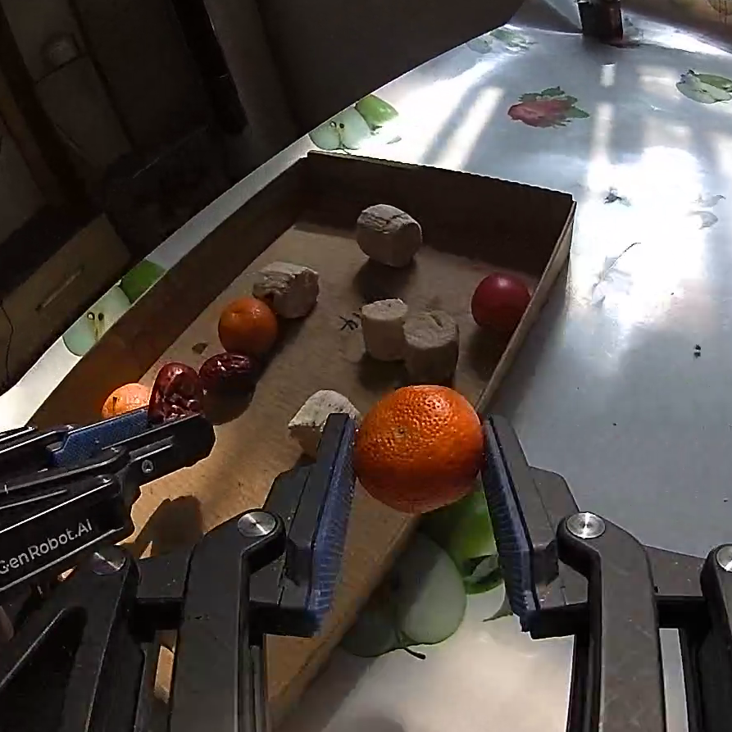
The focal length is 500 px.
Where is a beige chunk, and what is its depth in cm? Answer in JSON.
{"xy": [387, 232], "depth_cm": 27.3}
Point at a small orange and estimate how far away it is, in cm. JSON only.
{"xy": [419, 454], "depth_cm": 10.3}
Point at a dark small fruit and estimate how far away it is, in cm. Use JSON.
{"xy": [227, 373], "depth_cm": 23.7}
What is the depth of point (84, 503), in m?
0.11
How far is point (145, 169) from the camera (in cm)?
129.6
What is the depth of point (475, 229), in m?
0.30
